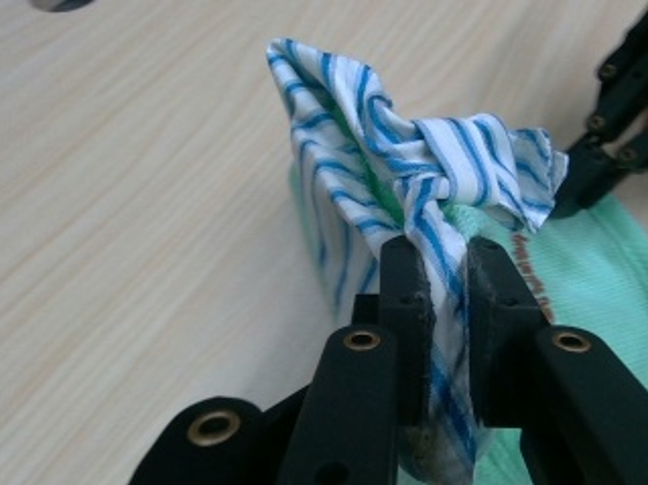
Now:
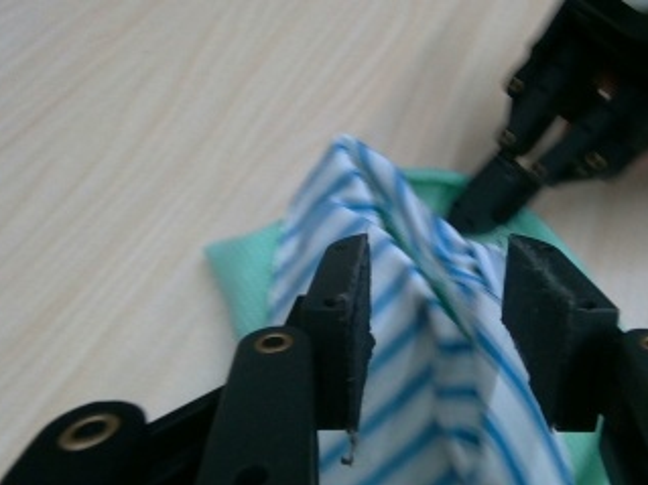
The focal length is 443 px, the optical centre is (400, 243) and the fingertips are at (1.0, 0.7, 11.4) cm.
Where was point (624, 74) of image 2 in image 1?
out of view
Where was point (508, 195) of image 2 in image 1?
[594, 180]
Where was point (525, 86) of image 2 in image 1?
[617, 71]
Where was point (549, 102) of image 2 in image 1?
[643, 88]
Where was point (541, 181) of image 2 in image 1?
[629, 167]
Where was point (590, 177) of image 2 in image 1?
out of view
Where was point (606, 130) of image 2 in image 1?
out of view
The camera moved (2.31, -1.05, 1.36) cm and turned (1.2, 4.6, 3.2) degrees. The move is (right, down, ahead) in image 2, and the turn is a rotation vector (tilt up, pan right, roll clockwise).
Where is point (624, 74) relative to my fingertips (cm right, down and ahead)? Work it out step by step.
In image 1: out of view, so can't triangulate
Estimated depth ≈ 16.5 cm
Right of the camera = (x - centre x) · depth / focal length = (624 - 400) · 16.5 / 443 = 8.3 cm
Down from the camera = (y - centre y) · depth / focal length = (74 - 243) · 16.5 / 443 = -6.3 cm
Offset = (right, down, depth) - fingertips = (8.3, -6.3, 16.5) - (1.0, 0.7, 11.4) = (7.3, -7.0, 5.1) cm
Between the fingers? no
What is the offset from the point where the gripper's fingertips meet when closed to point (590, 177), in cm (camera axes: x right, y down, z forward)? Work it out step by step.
In image 1: out of view, so can't triangulate
Estimated depth ≈ 17.1 cm
Right of the camera = (x - centre x) · depth / focal length = (590 - 400) · 17.1 / 443 = 7.3 cm
Down from the camera = (y - centre y) · depth / focal length = (177 - 243) · 17.1 / 443 = -2.5 cm
Offset = (right, down, depth) - fingertips = (7.3, -2.5, 17.1) - (1.0, 0.7, 11.4) = (6.3, -3.2, 5.7) cm
Between the fingers? no
